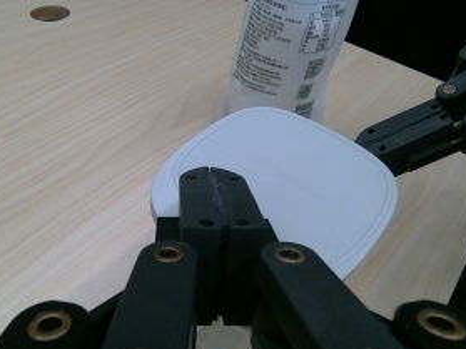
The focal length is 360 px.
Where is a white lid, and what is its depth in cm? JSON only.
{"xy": [299, 184], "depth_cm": 12.0}
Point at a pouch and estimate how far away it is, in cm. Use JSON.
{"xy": [286, 50], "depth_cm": 25.1}
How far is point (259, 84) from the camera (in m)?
0.275
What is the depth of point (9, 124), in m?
0.316
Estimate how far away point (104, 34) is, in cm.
43.6
